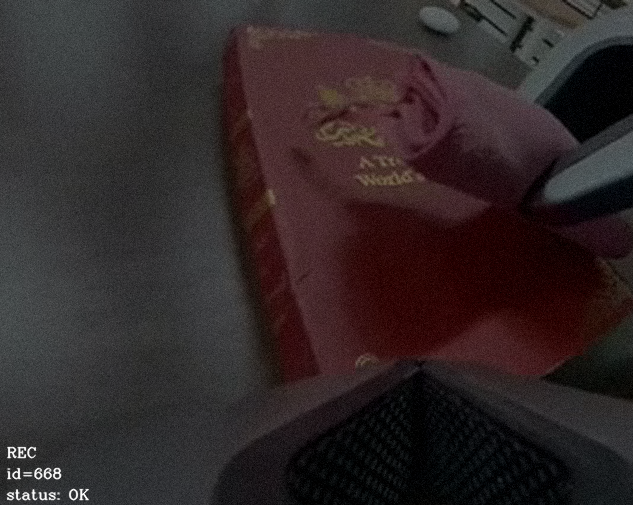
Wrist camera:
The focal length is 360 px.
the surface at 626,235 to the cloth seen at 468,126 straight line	0.129 m
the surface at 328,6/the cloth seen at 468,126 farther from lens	the surface at 328,6
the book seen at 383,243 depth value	0.152 m
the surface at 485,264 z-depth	0.153 m
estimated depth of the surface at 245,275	0.177 m
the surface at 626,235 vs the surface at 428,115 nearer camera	the surface at 428,115
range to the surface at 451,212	0.169 m
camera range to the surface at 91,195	0.186 m
